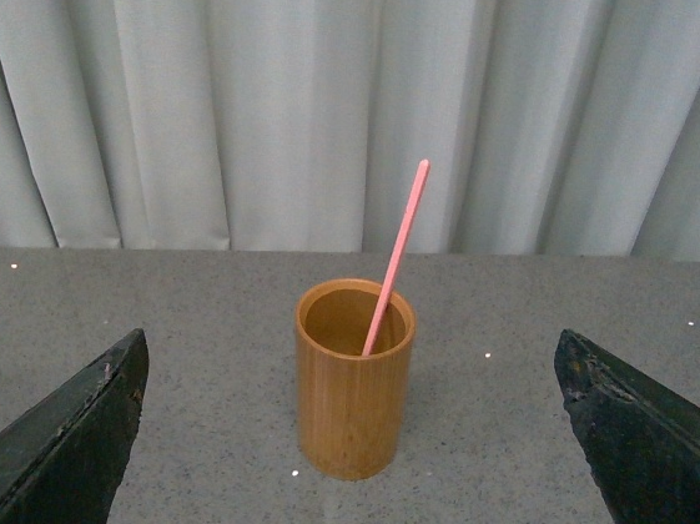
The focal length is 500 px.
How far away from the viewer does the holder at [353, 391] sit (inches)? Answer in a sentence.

From where the picture was taken, the holder at [353, 391] is about 12.6 inches away.

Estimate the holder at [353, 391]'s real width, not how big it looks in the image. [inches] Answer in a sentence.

The span of the holder at [353, 391] from edge to edge is 2.9 inches.

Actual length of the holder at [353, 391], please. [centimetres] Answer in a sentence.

End to end, the holder at [353, 391] spans about 14.9 centimetres.

